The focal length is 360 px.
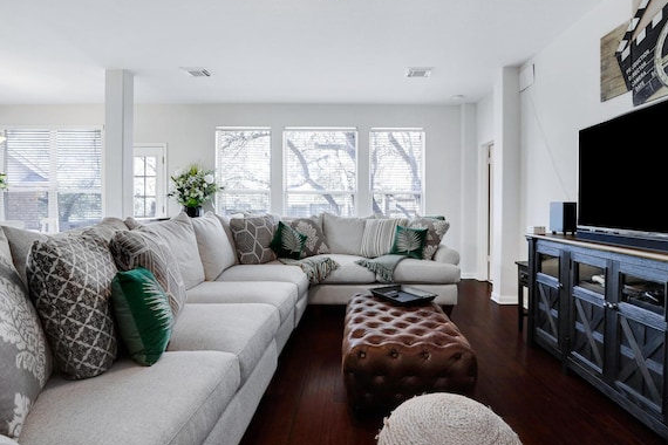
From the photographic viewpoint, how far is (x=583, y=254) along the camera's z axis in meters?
2.09

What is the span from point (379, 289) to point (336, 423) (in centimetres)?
104

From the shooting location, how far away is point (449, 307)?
352cm

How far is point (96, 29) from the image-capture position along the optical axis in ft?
10.6

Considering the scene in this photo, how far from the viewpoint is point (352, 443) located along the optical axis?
165 cm

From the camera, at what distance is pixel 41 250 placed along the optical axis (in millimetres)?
1171

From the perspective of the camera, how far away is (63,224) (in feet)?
18.9

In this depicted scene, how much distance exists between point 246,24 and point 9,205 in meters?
5.30

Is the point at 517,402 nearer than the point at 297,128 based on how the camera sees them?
Yes

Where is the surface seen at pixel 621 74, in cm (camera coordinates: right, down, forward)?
(200, -103, 238)

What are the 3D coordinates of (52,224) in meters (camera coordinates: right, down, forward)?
(-4.40, 0.02, 5.76)

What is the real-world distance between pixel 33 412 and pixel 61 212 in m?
5.95

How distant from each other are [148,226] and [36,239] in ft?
3.42

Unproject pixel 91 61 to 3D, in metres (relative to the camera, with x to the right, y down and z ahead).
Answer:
(-2.64, -1.77, 3.96)

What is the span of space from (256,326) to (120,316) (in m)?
0.66

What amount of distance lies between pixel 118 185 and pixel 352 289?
3.06 m

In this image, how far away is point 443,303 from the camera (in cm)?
348

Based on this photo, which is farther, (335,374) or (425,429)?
(335,374)

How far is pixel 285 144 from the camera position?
18.0 ft

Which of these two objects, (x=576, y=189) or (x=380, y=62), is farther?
(x=380, y=62)

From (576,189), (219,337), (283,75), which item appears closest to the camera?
(219,337)

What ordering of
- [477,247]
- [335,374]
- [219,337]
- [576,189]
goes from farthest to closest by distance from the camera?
[477,247]
[576,189]
[335,374]
[219,337]

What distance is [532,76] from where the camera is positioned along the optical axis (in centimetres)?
354
